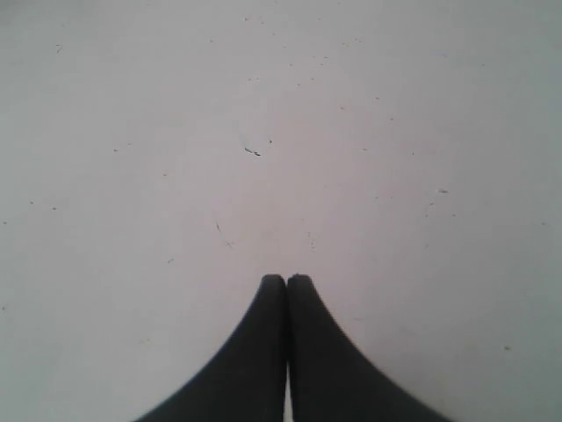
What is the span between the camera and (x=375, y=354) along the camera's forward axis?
21.2 cm

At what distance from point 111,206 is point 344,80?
0.696ft

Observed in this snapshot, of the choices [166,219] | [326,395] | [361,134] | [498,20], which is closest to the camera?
[326,395]

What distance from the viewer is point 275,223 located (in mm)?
272

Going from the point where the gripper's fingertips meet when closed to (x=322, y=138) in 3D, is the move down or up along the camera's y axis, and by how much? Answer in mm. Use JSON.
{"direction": "up", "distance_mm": 72}

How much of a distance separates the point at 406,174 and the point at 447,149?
0.041 meters

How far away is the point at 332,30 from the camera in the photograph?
1.376ft

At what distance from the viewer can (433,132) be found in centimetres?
32.0

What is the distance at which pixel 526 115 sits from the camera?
326 millimetres

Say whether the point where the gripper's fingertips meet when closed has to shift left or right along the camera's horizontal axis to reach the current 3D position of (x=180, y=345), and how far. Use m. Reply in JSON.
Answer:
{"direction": "left", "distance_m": 0.053}

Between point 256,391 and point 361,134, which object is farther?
point 361,134

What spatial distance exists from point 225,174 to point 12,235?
14.2 centimetres

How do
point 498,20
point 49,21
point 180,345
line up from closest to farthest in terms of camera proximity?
point 180,345
point 498,20
point 49,21

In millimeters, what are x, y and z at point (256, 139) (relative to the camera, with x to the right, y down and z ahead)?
(-17, -40, 327)

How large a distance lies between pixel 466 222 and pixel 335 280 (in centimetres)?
9.0

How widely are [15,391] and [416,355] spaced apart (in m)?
0.201

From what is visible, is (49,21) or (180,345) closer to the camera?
(180,345)

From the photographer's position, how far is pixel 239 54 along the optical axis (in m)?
0.405

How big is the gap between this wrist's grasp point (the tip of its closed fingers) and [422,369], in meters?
0.120

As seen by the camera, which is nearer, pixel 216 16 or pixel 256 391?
pixel 256 391

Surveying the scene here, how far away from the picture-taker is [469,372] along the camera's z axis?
203 millimetres

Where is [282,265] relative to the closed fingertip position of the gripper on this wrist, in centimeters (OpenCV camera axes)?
(0.0, 1.1, 13.1)

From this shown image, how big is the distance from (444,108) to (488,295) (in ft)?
0.529

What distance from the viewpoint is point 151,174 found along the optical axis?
0.309m

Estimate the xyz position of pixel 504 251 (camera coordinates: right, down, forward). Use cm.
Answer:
(12.8, 3.4, 24.8)

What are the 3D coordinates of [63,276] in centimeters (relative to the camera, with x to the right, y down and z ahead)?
(-12.9, 5.1, 26.0)

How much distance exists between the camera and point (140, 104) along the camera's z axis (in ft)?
1.199
